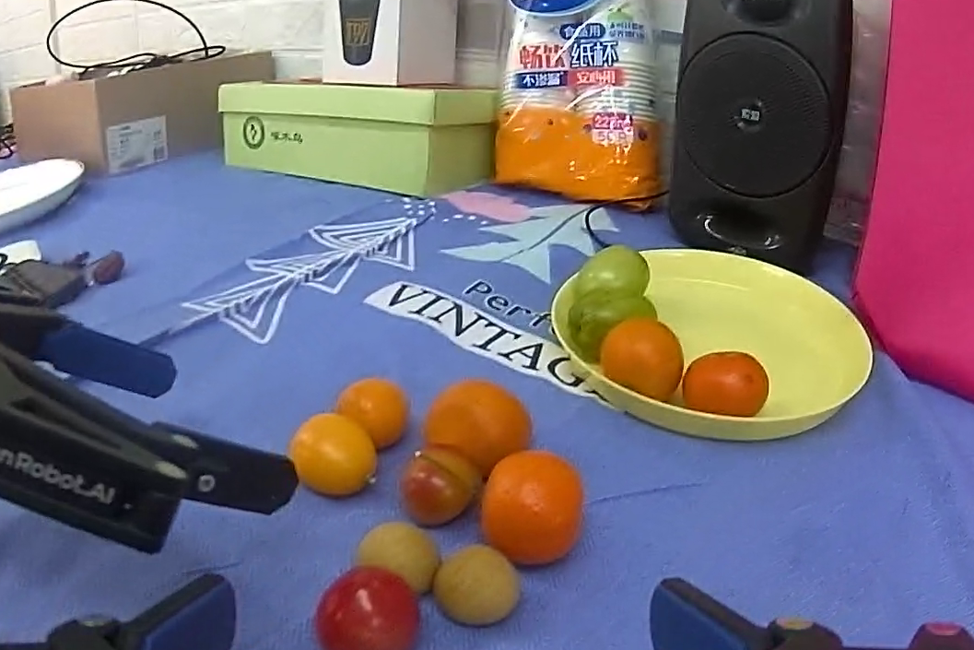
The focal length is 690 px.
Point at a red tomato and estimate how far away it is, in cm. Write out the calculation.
Pixel: (368, 620)
Endpoints: (315, 620), (418, 620)
Apparent size = 418 - 315 = 103 px
Physical size ~ 3.0 cm
Distance = focal length * physical size / apparent size = 690 * 3.0 / 103 = 20.1 cm
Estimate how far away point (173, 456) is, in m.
0.166
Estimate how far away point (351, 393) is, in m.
0.297
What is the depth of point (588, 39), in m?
0.506
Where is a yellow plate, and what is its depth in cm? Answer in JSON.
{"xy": [721, 304], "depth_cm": 40.7}
